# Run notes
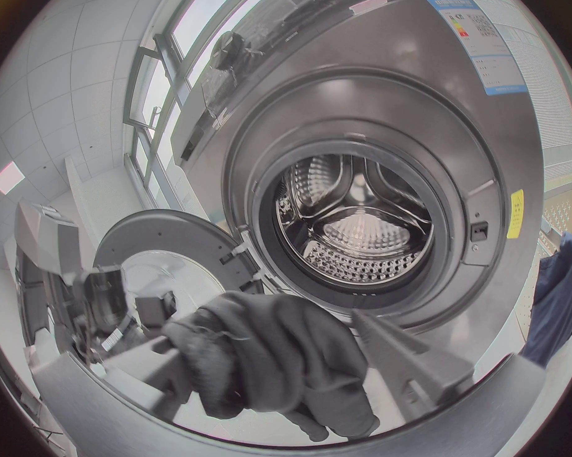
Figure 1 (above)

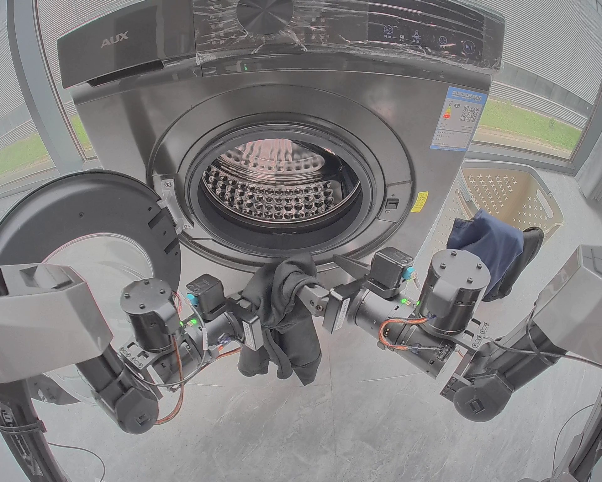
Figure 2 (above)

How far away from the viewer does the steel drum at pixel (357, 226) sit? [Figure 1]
50.0 centimeters.
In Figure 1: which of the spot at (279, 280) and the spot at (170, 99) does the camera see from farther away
The spot at (170, 99).
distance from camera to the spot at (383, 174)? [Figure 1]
37.3 centimeters.
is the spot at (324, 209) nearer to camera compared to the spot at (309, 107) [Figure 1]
No.
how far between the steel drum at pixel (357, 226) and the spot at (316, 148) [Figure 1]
39.5 centimeters.
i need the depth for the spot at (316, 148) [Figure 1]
17.0 centimeters.
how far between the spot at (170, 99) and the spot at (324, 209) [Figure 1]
199.4 centimeters.
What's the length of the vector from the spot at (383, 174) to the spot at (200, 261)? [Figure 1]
48.2 centimeters.
